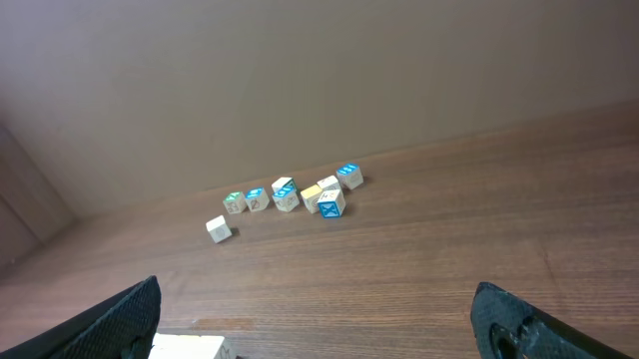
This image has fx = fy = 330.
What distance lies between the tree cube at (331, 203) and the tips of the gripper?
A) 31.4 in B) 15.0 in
B) 15.0 in
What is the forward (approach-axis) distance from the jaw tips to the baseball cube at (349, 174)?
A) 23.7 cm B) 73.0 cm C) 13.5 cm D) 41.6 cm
D) 41.6 cm
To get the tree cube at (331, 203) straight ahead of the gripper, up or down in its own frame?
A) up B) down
B) down
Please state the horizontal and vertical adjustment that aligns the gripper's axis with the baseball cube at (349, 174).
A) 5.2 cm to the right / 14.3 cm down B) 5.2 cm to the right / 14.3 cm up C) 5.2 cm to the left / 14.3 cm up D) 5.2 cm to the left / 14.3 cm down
A) 5.2 cm to the right / 14.3 cm down
